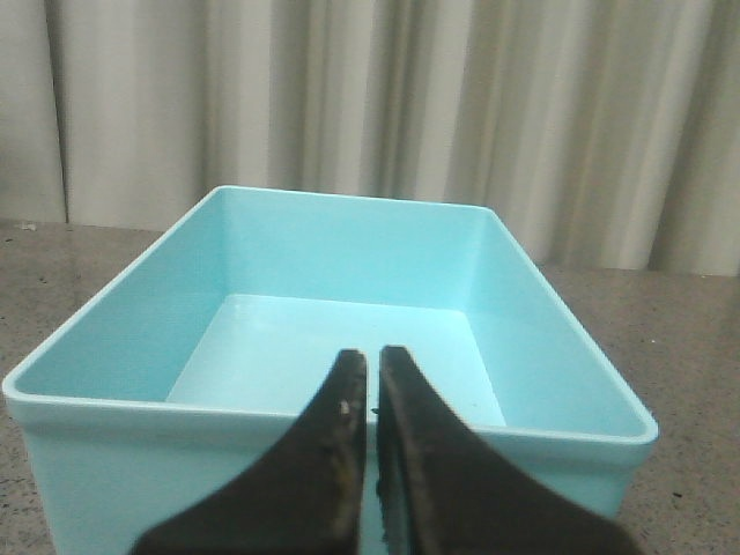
Q1. In the eye-in-hand camera, how far vertically is the box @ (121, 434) from the gripper's approach line?
A1. down by 2.5 inches

Q2. Compute the lateral displacement of the box from the center of the fingertips.
A2. left by 3.5 inches

Q3. In the approach direction, what's the distance between the fingertips and the box?
A3. 3.0 inches

